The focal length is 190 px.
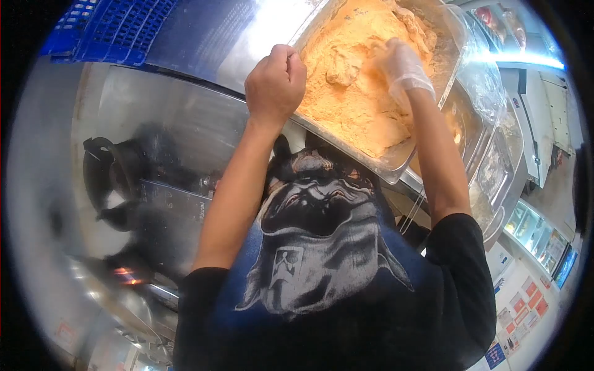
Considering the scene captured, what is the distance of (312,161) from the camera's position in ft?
1.22

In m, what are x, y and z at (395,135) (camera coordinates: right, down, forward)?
(0.217, -0.122, 0.369)

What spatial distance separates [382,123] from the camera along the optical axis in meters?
0.37

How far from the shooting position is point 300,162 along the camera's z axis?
0.38m

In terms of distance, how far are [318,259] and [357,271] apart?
0.132 feet

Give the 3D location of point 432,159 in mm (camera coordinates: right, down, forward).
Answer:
(236, -54, 268)

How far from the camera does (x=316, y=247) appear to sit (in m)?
0.15

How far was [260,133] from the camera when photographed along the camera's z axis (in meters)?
0.27

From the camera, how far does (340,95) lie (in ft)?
1.30

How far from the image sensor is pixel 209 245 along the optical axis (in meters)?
0.27

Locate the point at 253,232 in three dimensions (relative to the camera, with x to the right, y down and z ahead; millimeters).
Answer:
(-61, 60, 260)

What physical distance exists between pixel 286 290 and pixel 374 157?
0.37 meters

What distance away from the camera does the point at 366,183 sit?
0.37 m

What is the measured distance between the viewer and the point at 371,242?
12.8 cm
